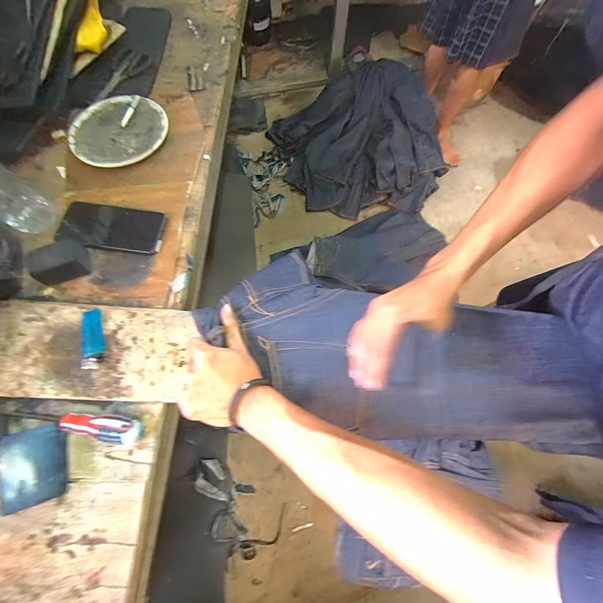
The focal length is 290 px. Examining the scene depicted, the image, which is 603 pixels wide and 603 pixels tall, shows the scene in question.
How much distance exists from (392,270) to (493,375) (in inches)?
35.68

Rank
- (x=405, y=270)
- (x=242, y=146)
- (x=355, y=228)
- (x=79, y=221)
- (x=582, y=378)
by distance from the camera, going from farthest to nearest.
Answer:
1. (x=242, y=146)
2. (x=355, y=228)
3. (x=405, y=270)
4. (x=79, y=221)
5. (x=582, y=378)

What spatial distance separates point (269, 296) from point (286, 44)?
91.90 inches

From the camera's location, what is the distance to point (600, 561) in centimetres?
13.7

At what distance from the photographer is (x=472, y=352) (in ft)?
1.296

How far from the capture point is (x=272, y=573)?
989 mm

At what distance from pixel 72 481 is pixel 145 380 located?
5.62 inches

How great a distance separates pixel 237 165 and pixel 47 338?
4.520ft

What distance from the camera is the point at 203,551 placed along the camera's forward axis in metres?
0.963

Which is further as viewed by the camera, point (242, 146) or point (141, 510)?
point (242, 146)

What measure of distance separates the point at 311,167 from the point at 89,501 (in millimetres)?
1554

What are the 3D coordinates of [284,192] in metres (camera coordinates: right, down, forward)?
(-0.090, -0.580, 1.525)

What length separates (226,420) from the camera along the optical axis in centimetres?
33.7

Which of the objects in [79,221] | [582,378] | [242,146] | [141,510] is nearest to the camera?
[141,510]

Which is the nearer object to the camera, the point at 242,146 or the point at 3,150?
the point at 3,150

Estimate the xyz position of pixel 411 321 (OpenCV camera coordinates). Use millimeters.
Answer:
(122, 23, 316)

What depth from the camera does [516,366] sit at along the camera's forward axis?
392 mm

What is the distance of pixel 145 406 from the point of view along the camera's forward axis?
0.383 m

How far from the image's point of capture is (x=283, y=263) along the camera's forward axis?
49.9 cm

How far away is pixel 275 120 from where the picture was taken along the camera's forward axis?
170.3 cm

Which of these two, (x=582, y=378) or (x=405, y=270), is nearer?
(x=582, y=378)

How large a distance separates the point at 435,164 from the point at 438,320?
1.547 metres

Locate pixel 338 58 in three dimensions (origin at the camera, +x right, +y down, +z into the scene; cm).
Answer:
(21.8, -144.1, 169.8)
